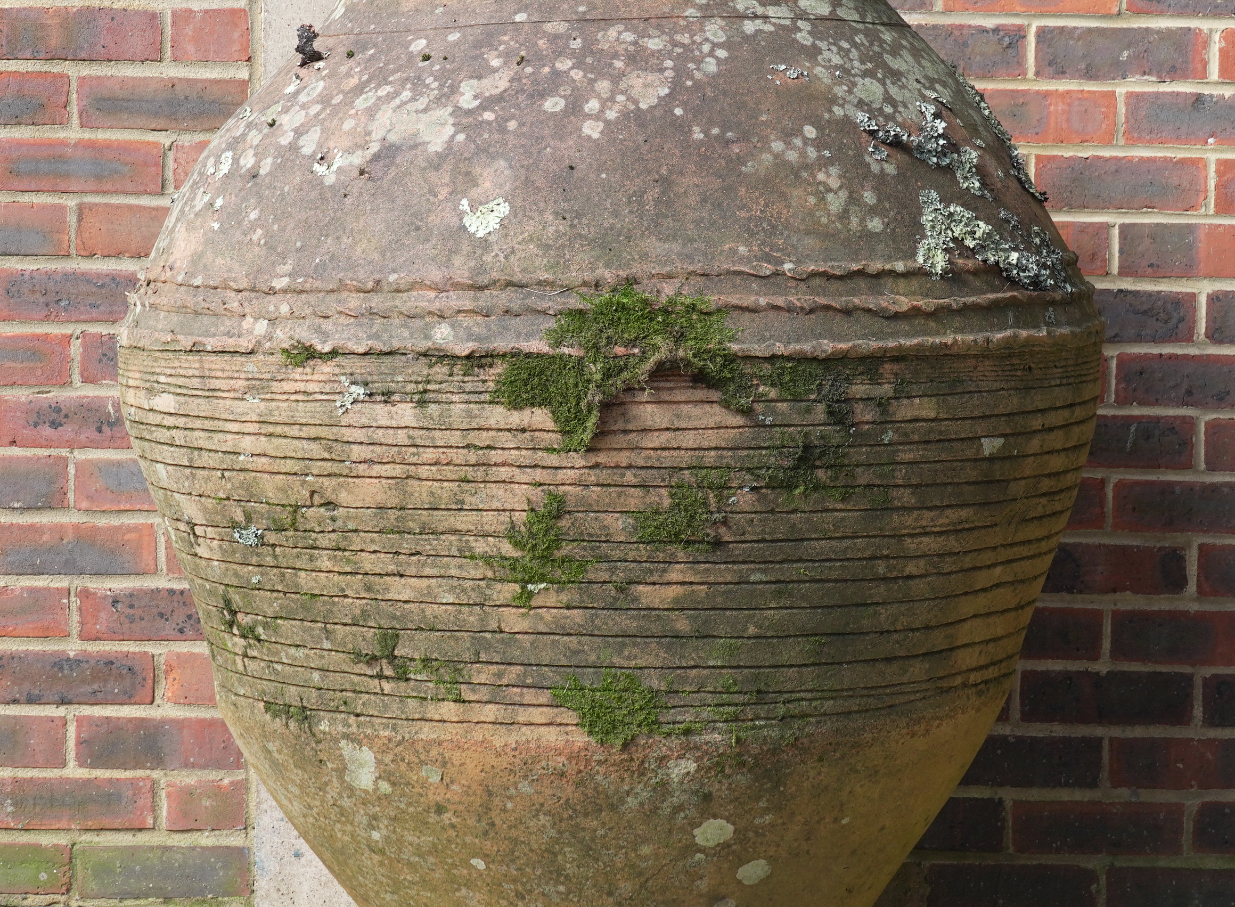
the dark glazed brick near column 158, row 101 span: 0.21m
the brick near column 1105, row 697 distance to camera: 2.35m
the green moss patch near column 537, row 553 observed depth: 1.58m
est. length of the grey lichen cluster near column 989, row 245: 0.14m
the dark glazed brick near column 158, row 101 observed depth: 2.29m
the brick near column 1105, row 697 max extent: 0.22m
